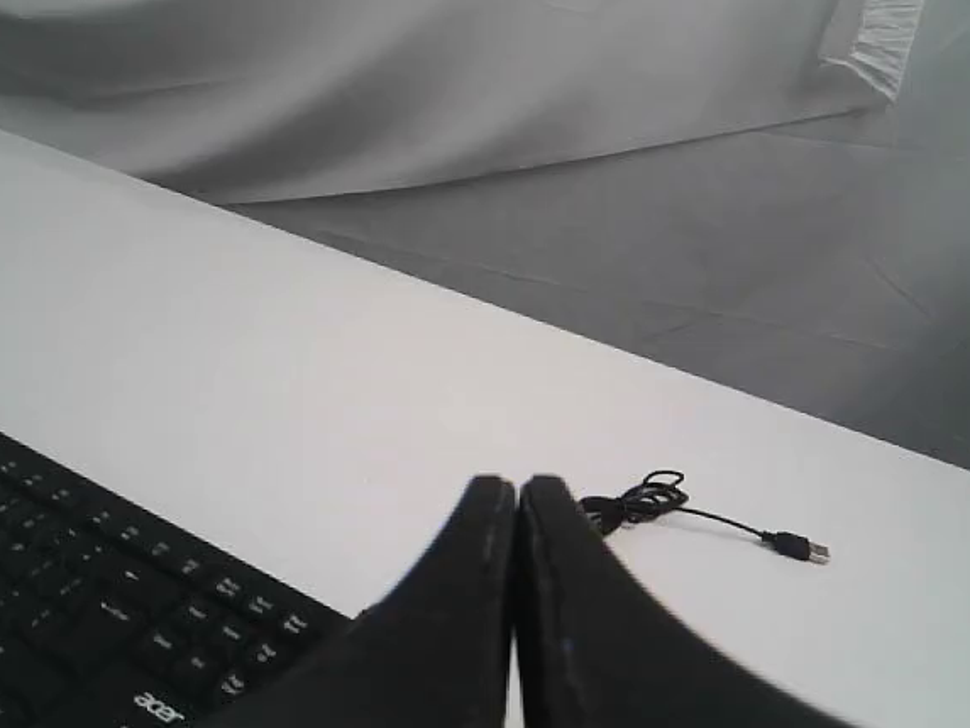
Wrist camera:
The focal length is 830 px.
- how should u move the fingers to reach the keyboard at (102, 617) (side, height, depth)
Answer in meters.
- 0.172 m left, 0.162 m down and 0.199 m forward, gripper frame.
